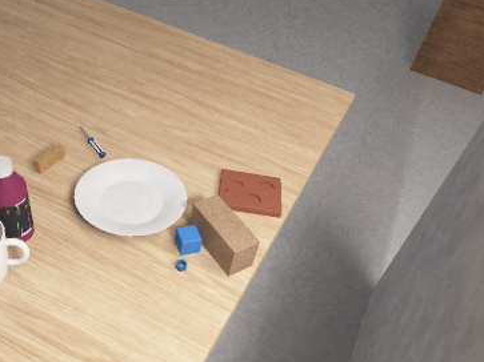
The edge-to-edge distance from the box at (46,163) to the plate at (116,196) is 70 mm.
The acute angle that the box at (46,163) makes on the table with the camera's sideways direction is 63°.
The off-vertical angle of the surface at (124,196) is 90°.
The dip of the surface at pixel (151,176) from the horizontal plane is 24°.
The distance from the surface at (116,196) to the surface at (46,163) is 135 mm.
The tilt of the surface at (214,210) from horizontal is 0°.
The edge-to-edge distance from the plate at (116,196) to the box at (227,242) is 17 mm.
